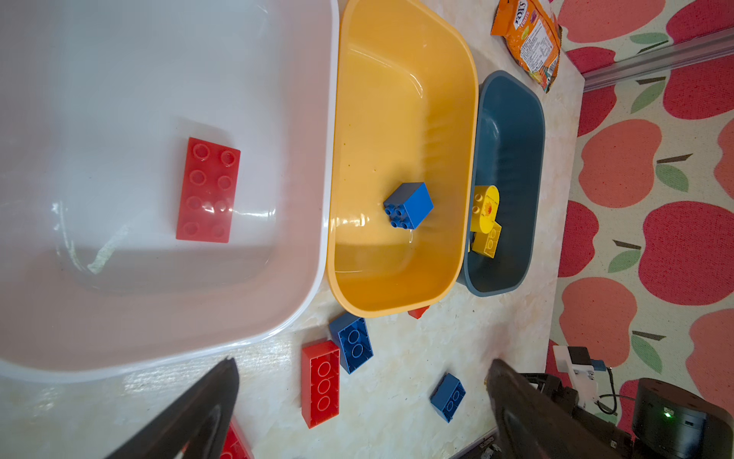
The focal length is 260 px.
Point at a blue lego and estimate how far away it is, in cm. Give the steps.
Location: (409, 205)
Endpoints: (391, 224), (427, 188)
Size in pixels = sqrt((427 - 391)^2 + (224 - 188)^2) = 51 px
Physical size ≈ 5.4 cm
Depth = focal length * physical size / size in pixels = 260 * 5.4 / 51 = 27.5 cm
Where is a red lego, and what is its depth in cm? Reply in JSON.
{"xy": [207, 189], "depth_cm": 17.6}
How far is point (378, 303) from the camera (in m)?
0.228
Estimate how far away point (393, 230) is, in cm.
30.0
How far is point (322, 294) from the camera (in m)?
0.259
